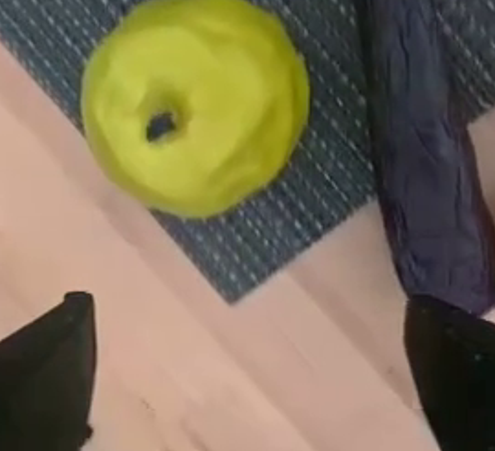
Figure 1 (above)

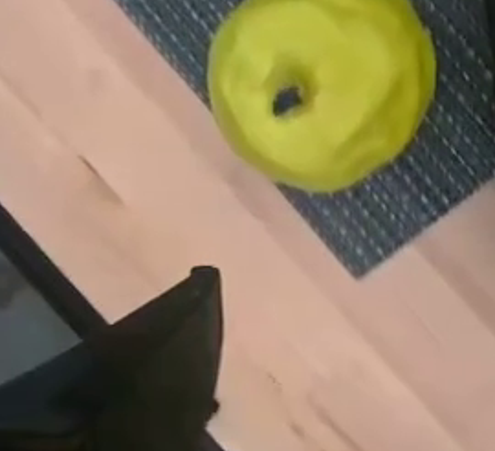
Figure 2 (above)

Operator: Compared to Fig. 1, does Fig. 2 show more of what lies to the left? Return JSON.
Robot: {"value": "yes"}
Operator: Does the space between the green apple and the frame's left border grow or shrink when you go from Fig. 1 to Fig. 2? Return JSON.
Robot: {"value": "grow"}
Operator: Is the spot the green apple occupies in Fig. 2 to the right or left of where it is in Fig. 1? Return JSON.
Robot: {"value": "right"}
